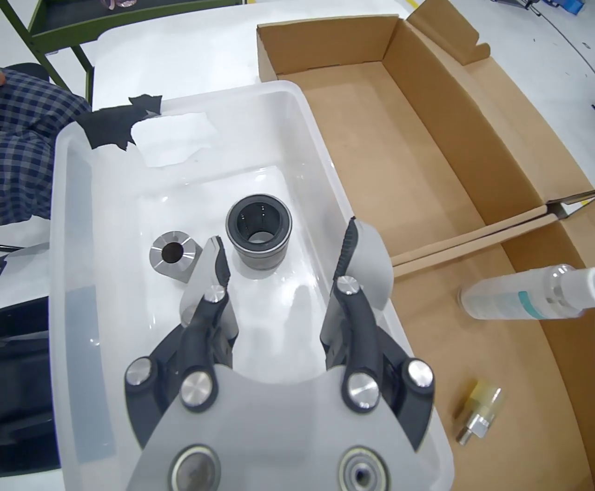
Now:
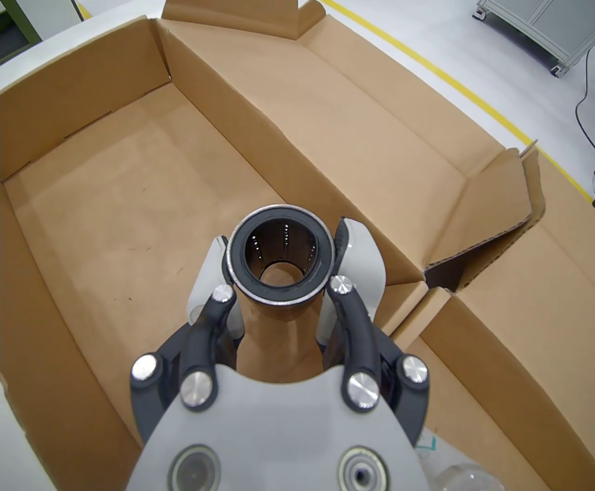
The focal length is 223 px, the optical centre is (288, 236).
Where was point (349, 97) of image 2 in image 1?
[499, 113]
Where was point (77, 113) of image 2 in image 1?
[327, 56]
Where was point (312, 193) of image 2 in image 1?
[479, 149]
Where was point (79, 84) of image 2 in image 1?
[341, 39]
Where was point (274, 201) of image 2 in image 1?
[436, 154]
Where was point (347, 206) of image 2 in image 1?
[507, 158]
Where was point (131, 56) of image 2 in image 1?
[375, 35]
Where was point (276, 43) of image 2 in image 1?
[455, 62]
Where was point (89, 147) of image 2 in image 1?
[324, 80]
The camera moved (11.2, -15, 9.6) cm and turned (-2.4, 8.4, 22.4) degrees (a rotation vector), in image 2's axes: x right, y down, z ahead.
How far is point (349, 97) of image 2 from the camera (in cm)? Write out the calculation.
Match in image 1: (499, 113)
Lens distortion: too large to triangulate
Depth by eye ≈ 24.1 cm
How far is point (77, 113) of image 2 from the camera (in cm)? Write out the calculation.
Match in image 1: (327, 56)
Lens distortion: too large to triangulate
Depth by eye ≈ 20.4 cm
